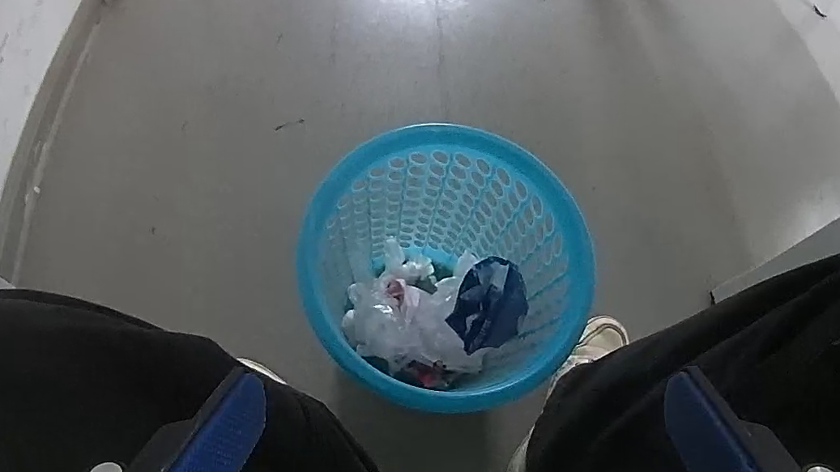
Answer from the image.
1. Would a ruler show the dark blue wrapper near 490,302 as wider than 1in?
yes
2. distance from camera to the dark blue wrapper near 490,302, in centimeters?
53.4
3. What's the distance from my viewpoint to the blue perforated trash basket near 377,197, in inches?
20.9
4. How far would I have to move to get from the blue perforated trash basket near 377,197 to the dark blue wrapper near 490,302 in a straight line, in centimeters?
16.7
